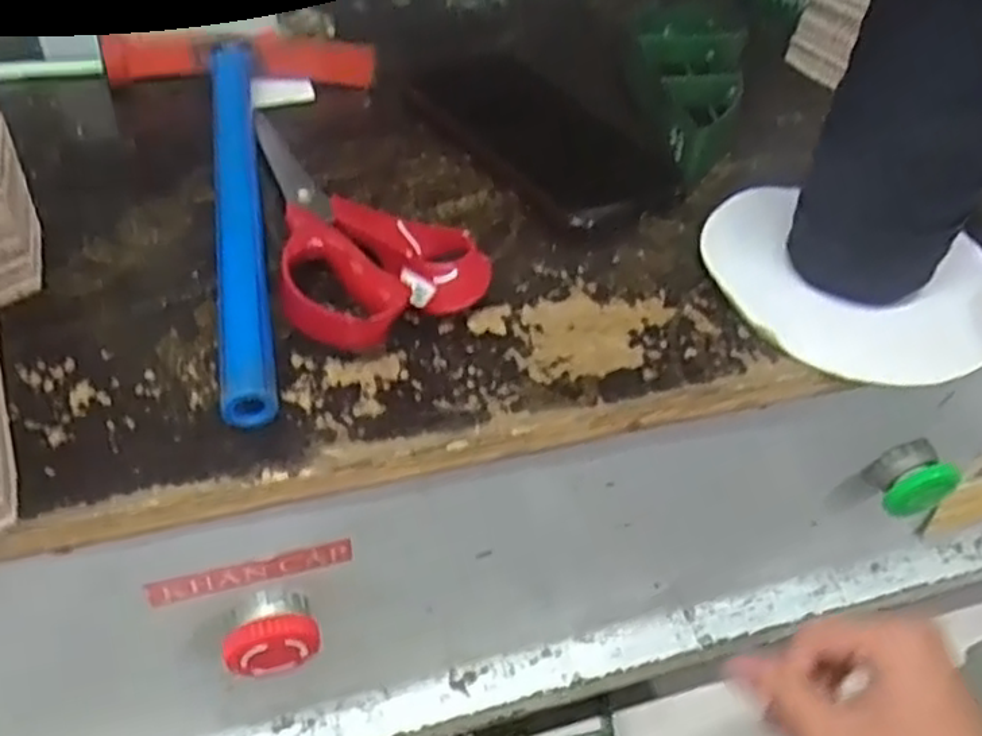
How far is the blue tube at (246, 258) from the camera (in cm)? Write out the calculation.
Edges: (239, 45), (249, 428)
Real size: about 17.2 cm
Size in the image = sqrt((249 - 239)^2 + (428 - 45)^2) = 383 px
Focal length: about 890 px
Depth = focal length * real size / size in the image = 890 * 17.2 / 383 = 40.0 cm
